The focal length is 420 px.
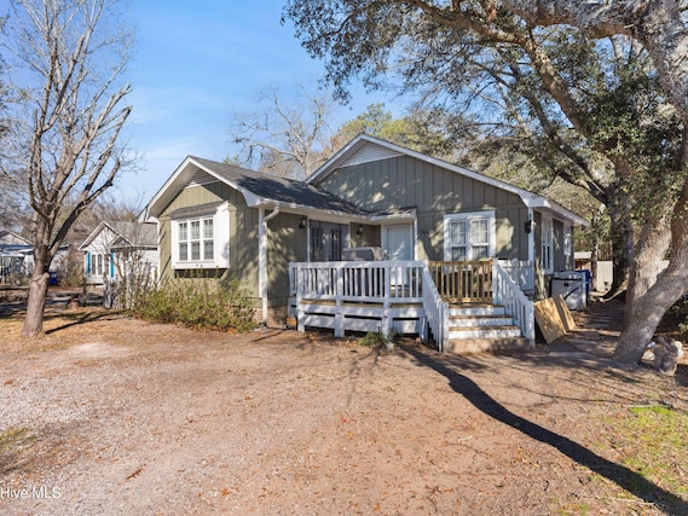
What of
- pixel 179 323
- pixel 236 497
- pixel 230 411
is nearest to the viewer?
pixel 236 497

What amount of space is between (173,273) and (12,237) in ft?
96.0

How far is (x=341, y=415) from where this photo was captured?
4.55 m

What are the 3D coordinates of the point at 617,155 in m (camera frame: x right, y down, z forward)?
(4.40, -1.66, 6.88)

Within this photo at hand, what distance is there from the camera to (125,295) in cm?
1362

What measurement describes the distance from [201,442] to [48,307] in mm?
15204

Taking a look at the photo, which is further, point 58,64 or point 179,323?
point 179,323

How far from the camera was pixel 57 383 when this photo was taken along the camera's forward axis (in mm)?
5865

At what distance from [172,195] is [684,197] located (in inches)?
487

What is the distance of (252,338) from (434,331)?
392 cm

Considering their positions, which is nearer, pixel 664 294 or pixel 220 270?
pixel 664 294

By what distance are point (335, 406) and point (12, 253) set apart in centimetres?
3587

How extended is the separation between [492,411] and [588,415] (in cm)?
97

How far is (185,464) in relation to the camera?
346 centimetres

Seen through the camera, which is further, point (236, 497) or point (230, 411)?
point (230, 411)

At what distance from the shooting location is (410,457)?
11.8 ft

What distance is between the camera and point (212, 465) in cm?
344

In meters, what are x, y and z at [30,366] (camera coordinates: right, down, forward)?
(-5.12, 1.78, 6.85)

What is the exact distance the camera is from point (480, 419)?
4.43 meters

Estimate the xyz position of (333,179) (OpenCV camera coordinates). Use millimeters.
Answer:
(-361, -2567, 13809)

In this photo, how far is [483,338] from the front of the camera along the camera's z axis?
25.4 ft

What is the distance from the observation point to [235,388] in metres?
5.57

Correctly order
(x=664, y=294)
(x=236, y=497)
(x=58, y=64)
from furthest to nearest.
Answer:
(x=58, y=64) → (x=664, y=294) → (x=236, y=497)
